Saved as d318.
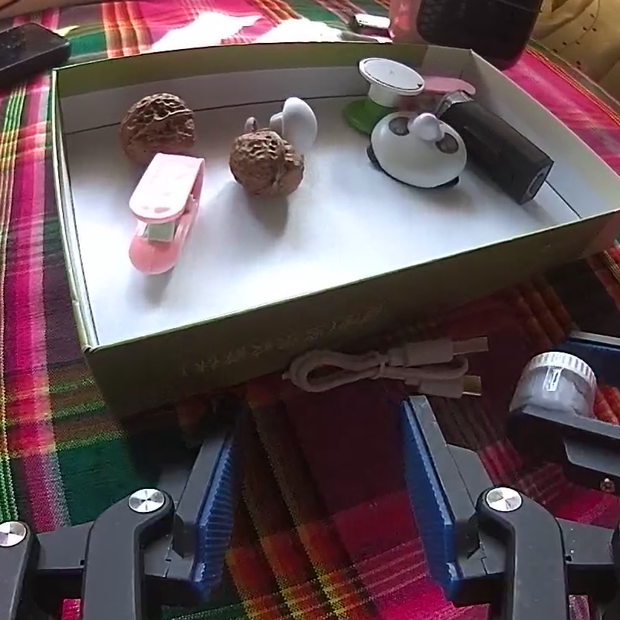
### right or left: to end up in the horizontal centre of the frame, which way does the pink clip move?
Right

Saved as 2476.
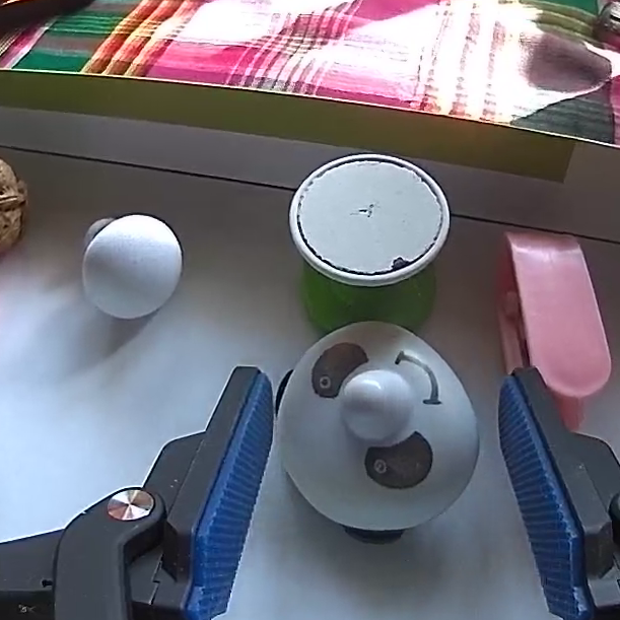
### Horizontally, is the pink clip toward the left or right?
Right

